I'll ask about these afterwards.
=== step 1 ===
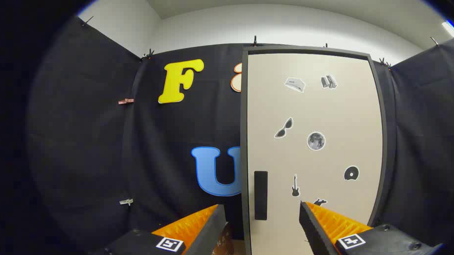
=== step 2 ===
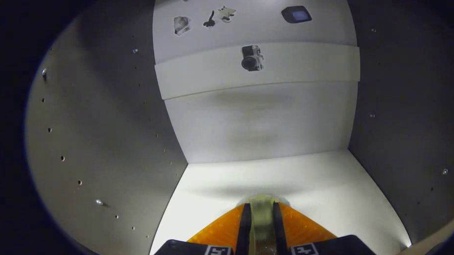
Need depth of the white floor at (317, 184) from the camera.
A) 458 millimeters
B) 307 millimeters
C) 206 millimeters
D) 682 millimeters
C
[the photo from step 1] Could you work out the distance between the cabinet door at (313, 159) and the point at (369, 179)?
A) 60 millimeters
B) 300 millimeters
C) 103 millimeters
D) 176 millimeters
D
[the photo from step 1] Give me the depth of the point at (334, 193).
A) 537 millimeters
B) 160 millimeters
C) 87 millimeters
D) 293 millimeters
D
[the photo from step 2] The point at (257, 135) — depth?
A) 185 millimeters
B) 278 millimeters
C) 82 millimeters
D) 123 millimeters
B
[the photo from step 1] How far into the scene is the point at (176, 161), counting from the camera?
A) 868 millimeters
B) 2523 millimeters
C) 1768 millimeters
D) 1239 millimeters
A
